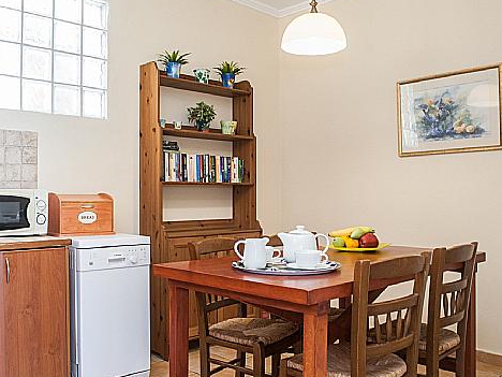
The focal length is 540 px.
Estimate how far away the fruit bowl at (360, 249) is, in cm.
292.4
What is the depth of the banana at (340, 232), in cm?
299.9
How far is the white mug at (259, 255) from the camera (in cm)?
228.0
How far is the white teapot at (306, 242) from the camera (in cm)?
242.0
